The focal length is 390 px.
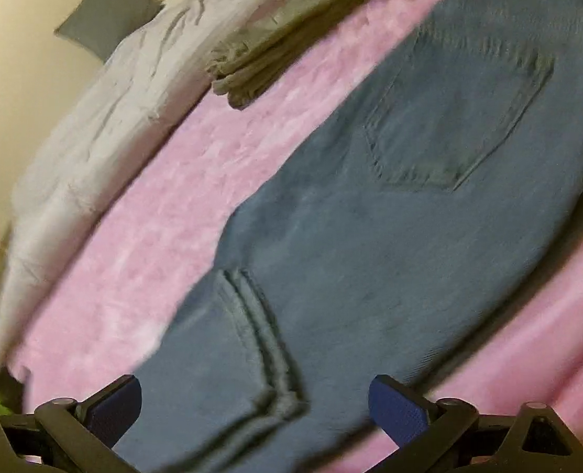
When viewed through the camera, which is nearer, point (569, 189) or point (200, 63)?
point (569, 189)

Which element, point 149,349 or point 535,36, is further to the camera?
point 149,349

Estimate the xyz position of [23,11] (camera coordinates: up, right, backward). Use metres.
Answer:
(1.223, -1.299, -1.412)

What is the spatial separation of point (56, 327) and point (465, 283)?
0.812 m

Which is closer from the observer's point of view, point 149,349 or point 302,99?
point 149,349

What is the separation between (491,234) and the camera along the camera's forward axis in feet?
0.528

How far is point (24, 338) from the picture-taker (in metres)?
0.899

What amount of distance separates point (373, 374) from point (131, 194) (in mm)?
757

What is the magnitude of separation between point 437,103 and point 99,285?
0.613 metres

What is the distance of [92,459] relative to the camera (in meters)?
0.058

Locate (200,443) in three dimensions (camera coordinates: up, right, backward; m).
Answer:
(-0.130, -0.055, -0.217)

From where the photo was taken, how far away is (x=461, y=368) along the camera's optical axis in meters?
0.145

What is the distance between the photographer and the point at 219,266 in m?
0.337

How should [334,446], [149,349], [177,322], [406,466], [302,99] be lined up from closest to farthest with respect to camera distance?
[406,466] → [334,446] → [177,322] → [149,349] → [302,99]

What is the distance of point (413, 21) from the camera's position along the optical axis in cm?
36.7

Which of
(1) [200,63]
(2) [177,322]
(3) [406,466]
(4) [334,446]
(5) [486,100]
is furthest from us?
(1) [200,63]

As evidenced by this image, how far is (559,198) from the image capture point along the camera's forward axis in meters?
0.137

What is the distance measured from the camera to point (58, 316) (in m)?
0.736

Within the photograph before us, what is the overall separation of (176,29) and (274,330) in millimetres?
1215

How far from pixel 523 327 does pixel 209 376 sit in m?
0.205

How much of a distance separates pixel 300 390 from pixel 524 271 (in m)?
0.125

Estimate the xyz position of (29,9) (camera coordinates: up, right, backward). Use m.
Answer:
(1.228, -1.271, -1.421)

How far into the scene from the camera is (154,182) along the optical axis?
724 mm
